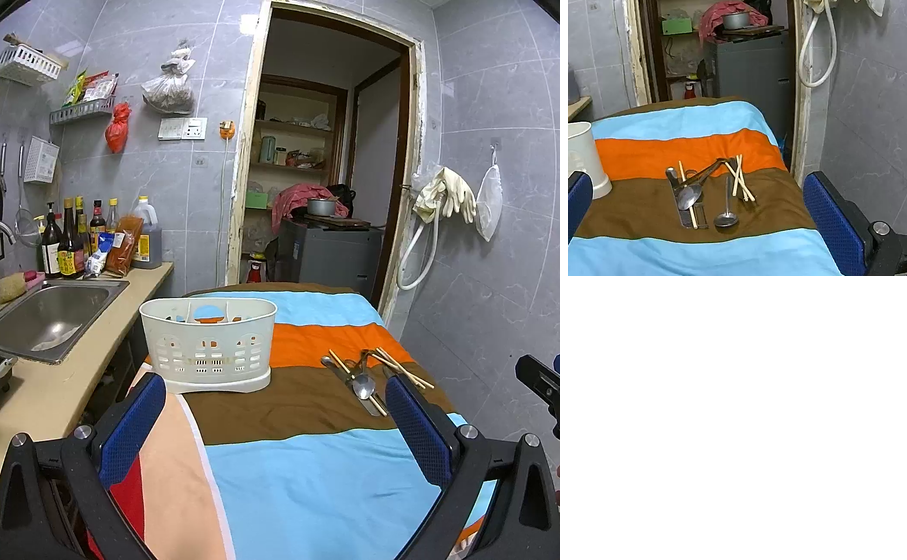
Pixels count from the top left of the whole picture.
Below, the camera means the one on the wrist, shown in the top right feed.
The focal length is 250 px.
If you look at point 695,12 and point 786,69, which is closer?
point 786,69

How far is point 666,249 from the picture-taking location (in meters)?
0.292

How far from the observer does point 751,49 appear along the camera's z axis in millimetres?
1324

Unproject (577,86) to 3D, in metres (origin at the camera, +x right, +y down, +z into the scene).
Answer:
(-0.655, -0.196, 0.860)

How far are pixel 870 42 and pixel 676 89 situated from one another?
73.47 inches

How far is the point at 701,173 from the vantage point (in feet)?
1.500

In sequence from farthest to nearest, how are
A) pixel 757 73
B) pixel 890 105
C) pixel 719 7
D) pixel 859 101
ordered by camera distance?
pixel 719 7, pixel 757 73, pixel 859 101, pixel 890 105

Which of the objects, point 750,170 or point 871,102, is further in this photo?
point 871,102

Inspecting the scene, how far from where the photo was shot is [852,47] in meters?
0.833

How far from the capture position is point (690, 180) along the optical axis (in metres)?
0.434

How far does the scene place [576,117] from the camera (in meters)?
0.942

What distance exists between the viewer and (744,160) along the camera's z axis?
508 mm

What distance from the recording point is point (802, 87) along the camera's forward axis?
3.552ft

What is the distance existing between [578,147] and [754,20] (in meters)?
1.692

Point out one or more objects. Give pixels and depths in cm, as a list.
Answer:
- ladle (726, 217): 34.9 cm

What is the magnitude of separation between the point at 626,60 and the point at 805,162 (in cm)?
98.6

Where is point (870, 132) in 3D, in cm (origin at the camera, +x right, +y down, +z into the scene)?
(48.4, -0.4, 81.7)

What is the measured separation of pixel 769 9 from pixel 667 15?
926mm
